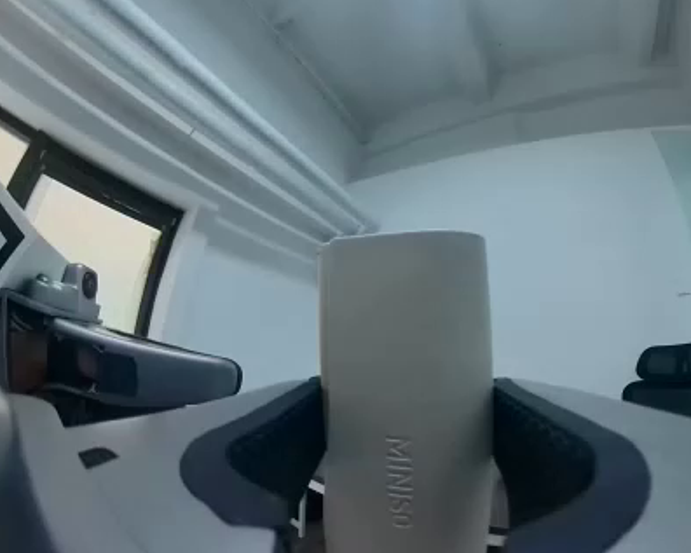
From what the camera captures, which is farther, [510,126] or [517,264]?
[510,126]

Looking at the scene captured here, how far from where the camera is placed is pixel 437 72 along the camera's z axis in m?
2.009

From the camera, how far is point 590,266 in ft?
3.582

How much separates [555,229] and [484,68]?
166.3cm

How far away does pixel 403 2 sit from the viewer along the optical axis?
1.450 m

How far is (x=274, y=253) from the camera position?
2.010 m

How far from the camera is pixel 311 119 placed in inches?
89.63

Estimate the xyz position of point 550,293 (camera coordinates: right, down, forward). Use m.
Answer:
(1.139, 0.126, 1.209)

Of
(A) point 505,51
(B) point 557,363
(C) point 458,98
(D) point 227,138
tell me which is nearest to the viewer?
(B) point 557,363

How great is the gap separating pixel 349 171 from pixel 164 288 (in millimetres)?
1977

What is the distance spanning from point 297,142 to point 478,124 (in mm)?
1695

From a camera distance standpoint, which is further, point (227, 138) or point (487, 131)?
point (487, 131)

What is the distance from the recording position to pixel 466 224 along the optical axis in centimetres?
165.0

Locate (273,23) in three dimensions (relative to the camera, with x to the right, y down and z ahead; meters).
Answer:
(-0.773, -2.208, 1.783)

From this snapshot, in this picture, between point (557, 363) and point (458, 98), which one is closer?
point (557, 363)

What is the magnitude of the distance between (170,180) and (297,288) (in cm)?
118.6

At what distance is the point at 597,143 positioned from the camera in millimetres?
1162

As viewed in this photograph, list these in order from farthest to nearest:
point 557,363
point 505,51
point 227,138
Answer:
point 505,51 > point 227,138 > point 557,363

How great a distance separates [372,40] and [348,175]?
1325 mm

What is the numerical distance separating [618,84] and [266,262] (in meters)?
3.375

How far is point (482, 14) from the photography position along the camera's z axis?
139.6 cm

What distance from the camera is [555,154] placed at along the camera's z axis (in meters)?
1.354

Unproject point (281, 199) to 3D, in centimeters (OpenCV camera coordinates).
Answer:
(-47.8, -55.2, 190.4)
